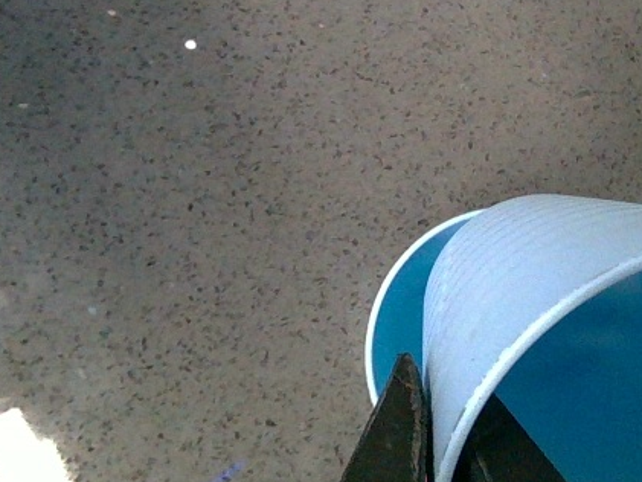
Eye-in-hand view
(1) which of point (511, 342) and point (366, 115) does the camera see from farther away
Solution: Probably point (366, 115).
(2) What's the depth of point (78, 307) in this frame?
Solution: Approximately 224 mm.
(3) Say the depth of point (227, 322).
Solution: 225 mm from the camera.
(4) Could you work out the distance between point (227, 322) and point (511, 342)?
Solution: The distance is about 167 mm.
